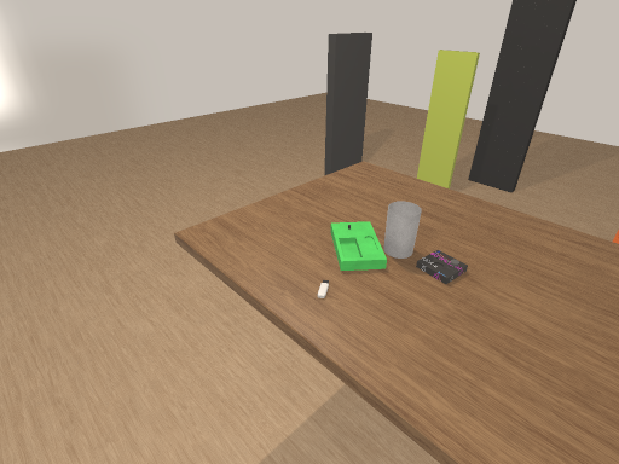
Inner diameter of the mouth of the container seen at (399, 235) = 6.4 cm
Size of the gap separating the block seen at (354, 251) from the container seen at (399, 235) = 1.3 cm
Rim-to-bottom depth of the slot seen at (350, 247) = 1.2 cm
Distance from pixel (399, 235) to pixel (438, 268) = 10.1 cm
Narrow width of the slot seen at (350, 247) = 3.9 cm
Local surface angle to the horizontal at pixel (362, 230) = 1 degree
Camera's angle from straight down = 59 degrees
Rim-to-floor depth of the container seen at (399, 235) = 10.2 cm
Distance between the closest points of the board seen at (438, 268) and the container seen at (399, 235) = 3.2 cm
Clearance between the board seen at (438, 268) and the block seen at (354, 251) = 6.5 cm
